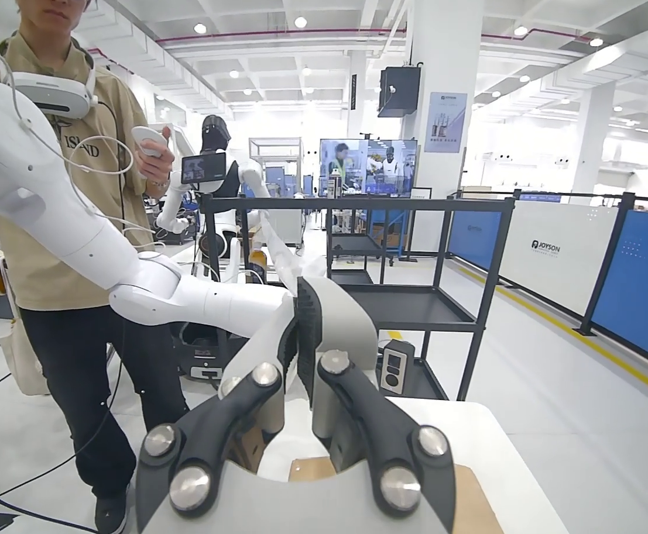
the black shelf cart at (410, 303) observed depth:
97.5 cm
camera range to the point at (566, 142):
479.0 cm
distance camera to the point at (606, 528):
89.4 cm
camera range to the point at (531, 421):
140.2 cm
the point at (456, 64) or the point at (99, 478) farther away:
the point at (456, 64)
